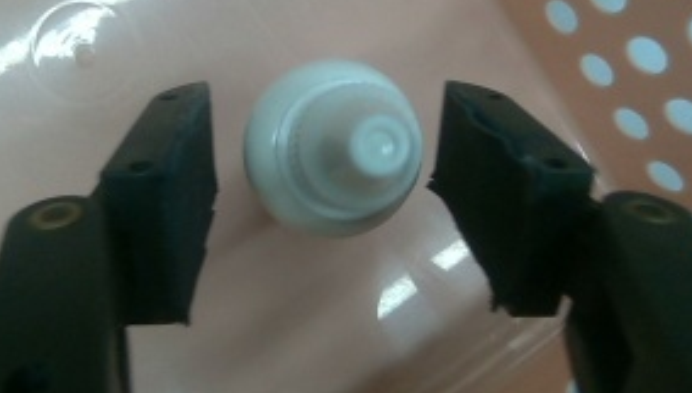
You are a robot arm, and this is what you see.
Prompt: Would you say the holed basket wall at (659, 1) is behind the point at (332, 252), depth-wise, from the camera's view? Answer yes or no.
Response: No.

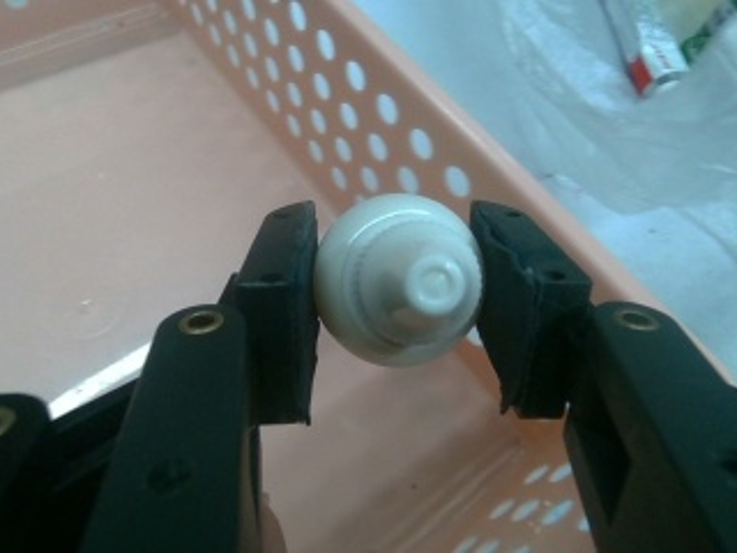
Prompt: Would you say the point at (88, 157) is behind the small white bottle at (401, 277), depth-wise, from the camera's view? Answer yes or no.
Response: Yes.

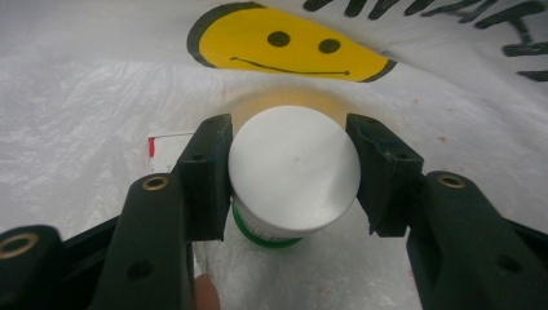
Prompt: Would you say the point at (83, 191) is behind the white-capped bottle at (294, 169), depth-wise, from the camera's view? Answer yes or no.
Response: Yes.

